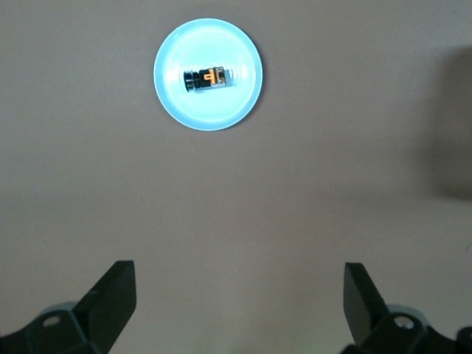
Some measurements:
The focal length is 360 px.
From this photo, how wide is the light blue plate? A rough figure will do.
~7in

What is the distance between the camera and the light blue plate? A rough figure will do.
~23in

